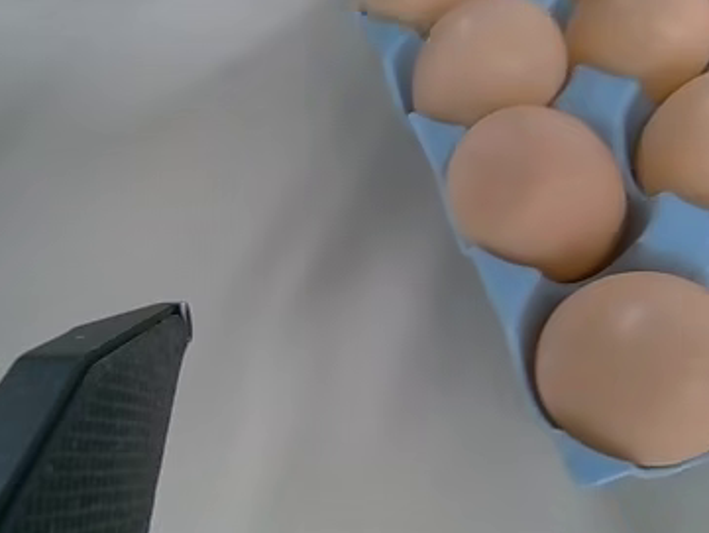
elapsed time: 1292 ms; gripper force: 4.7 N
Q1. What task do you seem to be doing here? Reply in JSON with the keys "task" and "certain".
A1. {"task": "handling eggs in a carton, perhaps picking one up or placing one", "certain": false}

Q2. At what distance from the camera does the spot at (515,172) appear? (in mm) Tell me briefly.
A2. About 166mm.

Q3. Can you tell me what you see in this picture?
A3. Brown eggs sit in a blue carton on a pale surface, with a dark gripper finger at the lower left.

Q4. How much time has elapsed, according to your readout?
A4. 1292 ms

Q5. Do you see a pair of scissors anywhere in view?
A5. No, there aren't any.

